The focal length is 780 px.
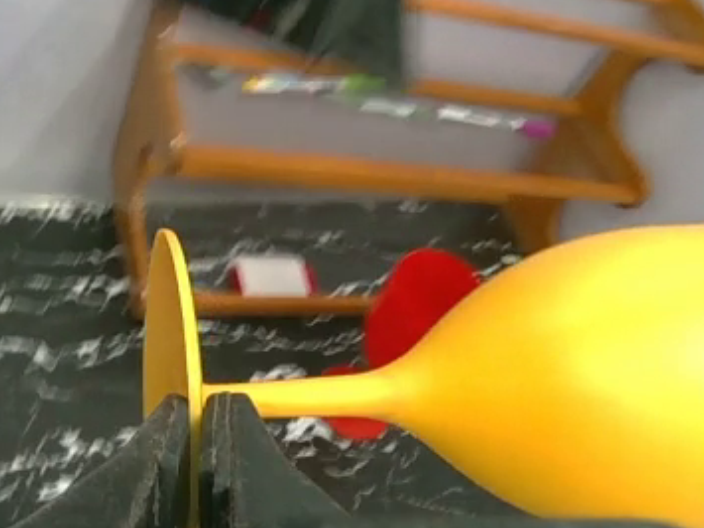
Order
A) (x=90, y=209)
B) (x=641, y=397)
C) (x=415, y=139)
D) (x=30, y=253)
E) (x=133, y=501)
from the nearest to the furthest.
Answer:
(x=133, y=501) < (x=641, y=397) < (x=30, y=253) < (x=90, y=209) < (x=415, y=139)

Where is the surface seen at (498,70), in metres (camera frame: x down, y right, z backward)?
(-0.195, 0.146, -0.833)

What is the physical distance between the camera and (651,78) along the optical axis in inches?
32.63

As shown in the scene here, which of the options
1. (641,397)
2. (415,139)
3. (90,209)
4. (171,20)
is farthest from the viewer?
(415,139)

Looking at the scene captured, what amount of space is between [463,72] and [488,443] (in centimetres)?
68.6

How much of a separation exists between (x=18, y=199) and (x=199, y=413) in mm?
643

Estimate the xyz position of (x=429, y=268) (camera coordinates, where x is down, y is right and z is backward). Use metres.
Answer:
(0.005, 0.059, -0.626)

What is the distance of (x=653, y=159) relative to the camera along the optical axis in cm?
83.0

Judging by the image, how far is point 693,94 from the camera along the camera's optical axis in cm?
79.3

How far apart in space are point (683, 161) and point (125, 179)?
531mm

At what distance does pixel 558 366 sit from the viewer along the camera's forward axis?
0.173 metres

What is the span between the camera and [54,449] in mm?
567

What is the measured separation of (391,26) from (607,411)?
0.188 meters

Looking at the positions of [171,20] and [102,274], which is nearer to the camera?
[171,20]

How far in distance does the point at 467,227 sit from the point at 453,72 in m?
0.187

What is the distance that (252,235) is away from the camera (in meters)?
0.787

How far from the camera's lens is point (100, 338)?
0.643 m

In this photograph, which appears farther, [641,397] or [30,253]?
[30,253]

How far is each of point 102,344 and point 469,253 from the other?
0.431 m

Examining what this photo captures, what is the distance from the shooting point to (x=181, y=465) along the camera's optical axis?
0.117 meters

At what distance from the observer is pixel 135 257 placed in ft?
2.205

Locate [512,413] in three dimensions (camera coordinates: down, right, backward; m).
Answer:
(0.033, 0.035, -0.174)

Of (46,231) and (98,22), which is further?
(46,231)
